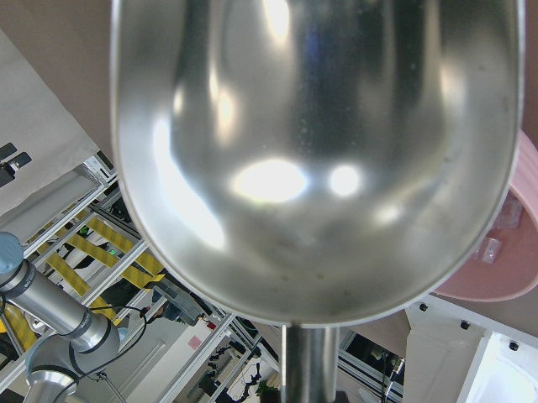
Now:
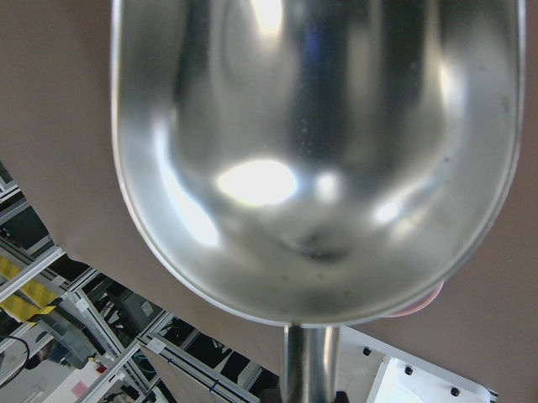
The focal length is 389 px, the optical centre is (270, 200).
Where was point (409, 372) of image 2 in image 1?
[515, 347]
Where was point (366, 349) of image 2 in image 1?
[463, 323]
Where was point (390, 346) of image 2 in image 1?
[491, 320]
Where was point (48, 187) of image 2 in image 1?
hidden
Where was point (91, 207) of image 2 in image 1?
hidden
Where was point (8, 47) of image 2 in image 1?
[93, 53]
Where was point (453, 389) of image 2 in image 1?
out of view
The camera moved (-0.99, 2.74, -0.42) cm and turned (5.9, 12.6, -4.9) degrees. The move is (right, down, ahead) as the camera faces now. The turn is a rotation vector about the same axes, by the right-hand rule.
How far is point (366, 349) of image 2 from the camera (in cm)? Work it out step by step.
In image 1: (463, 323)
Lens distortion: small
With the camera's turn undone = (463, 323) rotated by (-5.9, -12.6, 4.9) degrees = (359, 369)
Disparity in y = 369 - 349 = 20 px
Pixels from centre = 369 - 200 = 169 px
Depth = (focal length * move down - pixels from centre * move ahead) / disparity = (389 * 2.74 - 169 * (-0.42)) / 20 = (1065.86 - (-70.98)) / 20 = 1136.84 / 20 = 56.8 cm
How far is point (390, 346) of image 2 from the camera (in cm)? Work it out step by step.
In image 1: (491, 320)
Lens distortion: small
With the camera's turn undone = (491, 320) rotated by (-5.9, -12.6, 4.9) degrees = (383, 367)
Disparity in y = 367 - 346 = 21 px
Pixels from centre = 367 - 200 = 167 px
Depth = (focal length * move down - pixels from centre * move ahead) / disparity = (389 * 2.74 - 167 * (-0.42)) / 21 = (1065.86 - (-70.14)) / 21 = 1136 / 21 = 54.1 cm
